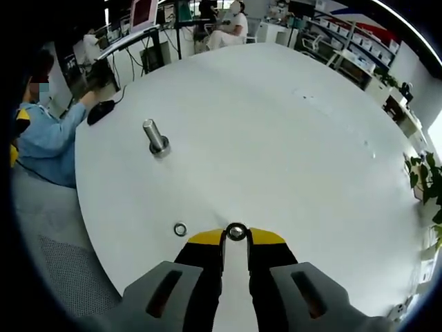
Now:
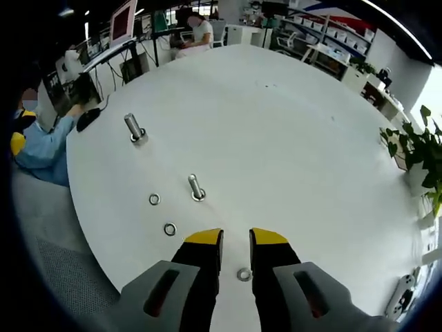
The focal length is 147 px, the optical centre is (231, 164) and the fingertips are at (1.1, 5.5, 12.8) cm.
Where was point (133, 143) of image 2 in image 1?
[152, 153]
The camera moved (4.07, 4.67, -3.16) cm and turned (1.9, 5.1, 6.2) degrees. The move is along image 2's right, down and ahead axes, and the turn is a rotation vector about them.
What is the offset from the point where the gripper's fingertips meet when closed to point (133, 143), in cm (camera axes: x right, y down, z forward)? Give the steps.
In image 1: (152, 153)
Lens distortion: too large to triangulate
Depth by eye ≈ 23.8 cm
Right of the camera ≈ -19.1 cm
Down from the camera ≈ -4.2 cm
Offset = (right, down, depth) - fingertips = (-19.1, -4.2, 23.8) - (1.1, 5.5, 12.8) = (-20.2, -9.7, 11.0) cm
If I closed now, would that point be between the fingertips? no
